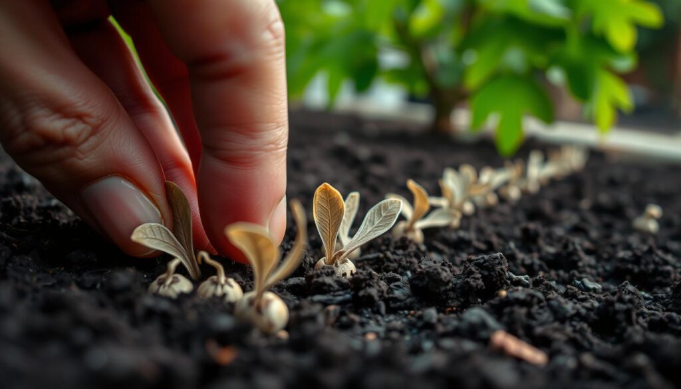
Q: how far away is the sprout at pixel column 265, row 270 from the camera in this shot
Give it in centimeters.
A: About 15.1 cm from the camera.
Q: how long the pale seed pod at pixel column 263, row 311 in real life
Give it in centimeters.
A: 1.0 cm, roughly.
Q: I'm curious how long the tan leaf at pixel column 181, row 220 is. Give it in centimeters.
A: Probably 2.1 cm.
